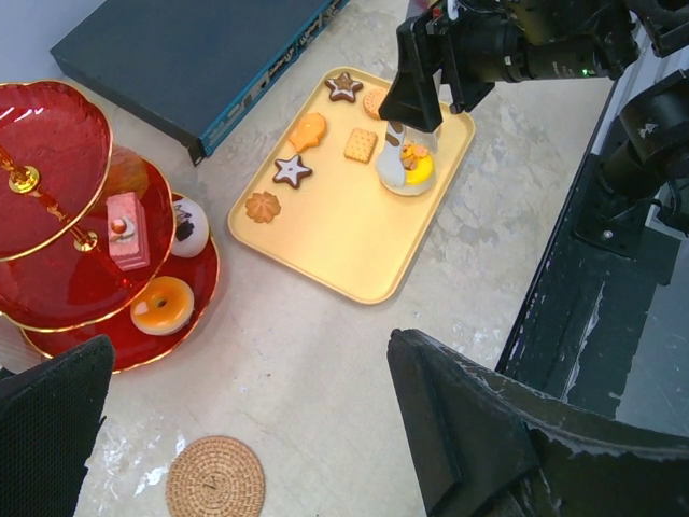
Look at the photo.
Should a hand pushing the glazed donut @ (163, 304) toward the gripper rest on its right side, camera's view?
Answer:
No.
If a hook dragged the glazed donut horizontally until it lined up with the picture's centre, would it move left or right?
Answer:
Right.
